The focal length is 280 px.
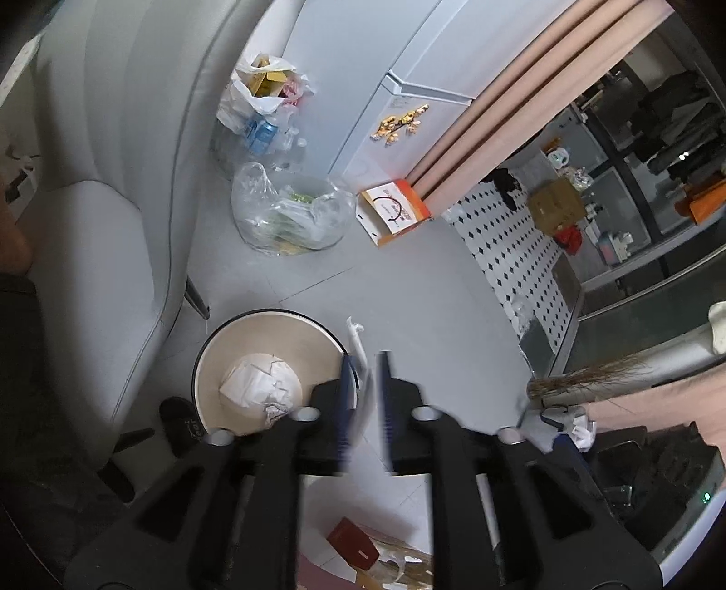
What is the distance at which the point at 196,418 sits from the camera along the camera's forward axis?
1.838 feet

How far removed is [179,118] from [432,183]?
109.7cm

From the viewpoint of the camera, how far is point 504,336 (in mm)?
1240

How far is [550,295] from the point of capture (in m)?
1.631

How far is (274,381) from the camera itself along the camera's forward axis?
0.552 m

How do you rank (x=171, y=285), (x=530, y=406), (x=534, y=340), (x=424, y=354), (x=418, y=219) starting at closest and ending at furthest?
(x=171, y=285)
(x=424, y=354)
(x=418, y=219)
(x=530, y=406)
(x=534, y=340)

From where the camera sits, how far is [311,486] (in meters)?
0.675

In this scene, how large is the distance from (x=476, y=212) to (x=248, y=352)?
1.455 m

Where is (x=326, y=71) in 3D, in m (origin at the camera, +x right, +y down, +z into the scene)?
(-0.109, -0.651, 0.636)

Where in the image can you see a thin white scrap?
[358,358]

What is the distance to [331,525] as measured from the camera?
63.4 cm

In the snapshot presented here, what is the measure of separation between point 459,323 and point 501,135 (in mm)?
767

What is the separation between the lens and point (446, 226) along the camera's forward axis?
1.317 m

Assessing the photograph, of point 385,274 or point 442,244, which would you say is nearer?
point 385,274

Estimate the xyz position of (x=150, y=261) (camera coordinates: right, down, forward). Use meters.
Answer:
(-0.251, -0.034, 0.259)

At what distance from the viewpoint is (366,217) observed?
1051 mm

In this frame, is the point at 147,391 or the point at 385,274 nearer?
the point at 147,391

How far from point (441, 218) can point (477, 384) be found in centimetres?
80.2
